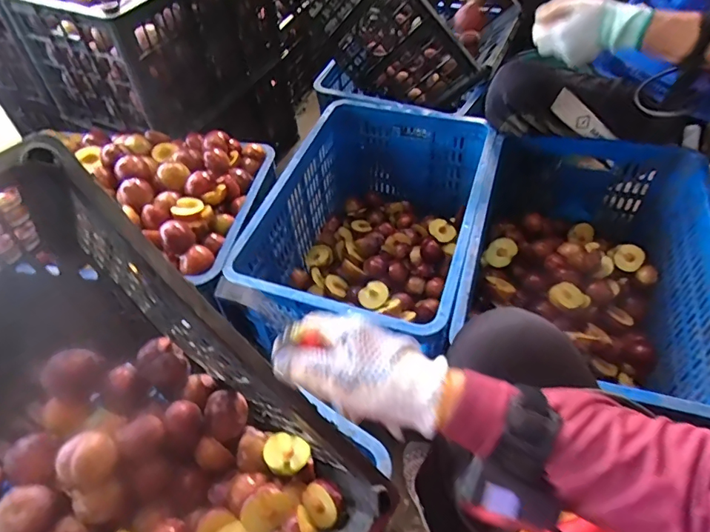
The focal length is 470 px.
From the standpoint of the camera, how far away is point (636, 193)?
982 millimetres

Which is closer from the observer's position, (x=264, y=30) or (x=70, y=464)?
(x=70, y=464)

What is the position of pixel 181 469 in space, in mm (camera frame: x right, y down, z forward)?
(-204, 240, 557)

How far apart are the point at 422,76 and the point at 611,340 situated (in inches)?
28.20

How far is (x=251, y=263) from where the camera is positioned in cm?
82.8

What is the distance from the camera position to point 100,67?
3.127 ft

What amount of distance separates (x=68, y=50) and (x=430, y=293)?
0.886 meters

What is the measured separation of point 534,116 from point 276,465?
75.1 centimetres

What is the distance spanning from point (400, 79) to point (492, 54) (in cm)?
22.3

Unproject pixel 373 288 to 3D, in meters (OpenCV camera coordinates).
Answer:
(0.038, 0.047, 0.977)

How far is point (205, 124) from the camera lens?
111.8cm

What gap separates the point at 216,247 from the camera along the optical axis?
2.598 ft

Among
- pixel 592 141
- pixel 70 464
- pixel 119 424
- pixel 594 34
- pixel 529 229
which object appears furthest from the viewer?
pixel 529 229

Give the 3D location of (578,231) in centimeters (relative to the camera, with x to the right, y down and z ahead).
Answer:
(50.9, -7.8, 107.3)

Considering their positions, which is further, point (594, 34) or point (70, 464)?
point (594, 34)

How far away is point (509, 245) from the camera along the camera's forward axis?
0.946 meters

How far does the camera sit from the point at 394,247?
107.4 cm

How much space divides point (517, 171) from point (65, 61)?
0.966 metres

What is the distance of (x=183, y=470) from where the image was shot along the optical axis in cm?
55.8

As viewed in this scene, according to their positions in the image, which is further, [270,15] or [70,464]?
[270,15]

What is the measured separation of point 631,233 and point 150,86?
107.4 centimetres

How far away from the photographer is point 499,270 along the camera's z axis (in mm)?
956

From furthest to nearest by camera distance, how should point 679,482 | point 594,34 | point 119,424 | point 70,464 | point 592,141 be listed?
point 592,141, point 594,34, point 119,424, point 70,464, point 679,482
